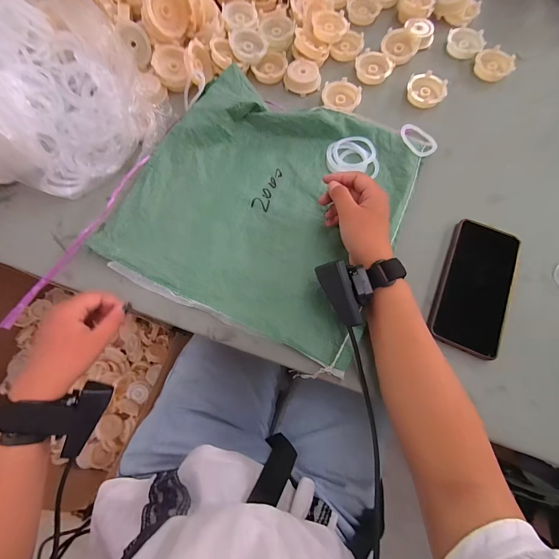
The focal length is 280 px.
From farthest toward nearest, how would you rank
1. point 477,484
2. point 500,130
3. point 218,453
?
point 500,130
point 218,453
point 477,484

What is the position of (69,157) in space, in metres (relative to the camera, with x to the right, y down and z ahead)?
(-0.284, -0.166, 0.384)

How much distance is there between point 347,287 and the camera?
29.0 centimetres

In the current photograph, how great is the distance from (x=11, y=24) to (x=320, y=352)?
0.571 metres

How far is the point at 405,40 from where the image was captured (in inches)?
17.94

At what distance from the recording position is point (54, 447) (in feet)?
2.275

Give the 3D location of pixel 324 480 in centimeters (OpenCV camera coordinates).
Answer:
(5.9, 26.4, 37.3)

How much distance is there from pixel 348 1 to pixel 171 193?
0.458 metres

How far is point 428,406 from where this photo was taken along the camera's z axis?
0.851ft

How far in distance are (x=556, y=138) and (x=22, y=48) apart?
0.759 m

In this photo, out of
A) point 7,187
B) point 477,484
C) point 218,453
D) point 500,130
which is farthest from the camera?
point 500,130

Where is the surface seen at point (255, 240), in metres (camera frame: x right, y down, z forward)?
(-0.031, -0.051, 0.368)

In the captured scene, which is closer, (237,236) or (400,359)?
(400,359)

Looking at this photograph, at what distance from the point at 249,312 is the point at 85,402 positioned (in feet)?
0.629

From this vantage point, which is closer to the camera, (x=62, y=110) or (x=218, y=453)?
(x=218, y=453)

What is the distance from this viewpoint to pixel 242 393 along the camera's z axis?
0.425 m

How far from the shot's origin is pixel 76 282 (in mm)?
354

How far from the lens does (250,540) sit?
0.204 meters

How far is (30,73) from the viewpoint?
0.368m

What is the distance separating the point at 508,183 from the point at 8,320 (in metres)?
0.694

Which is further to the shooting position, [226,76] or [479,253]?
[226,76]

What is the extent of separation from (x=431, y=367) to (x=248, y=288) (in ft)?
0.688

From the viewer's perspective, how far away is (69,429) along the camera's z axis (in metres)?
0.284
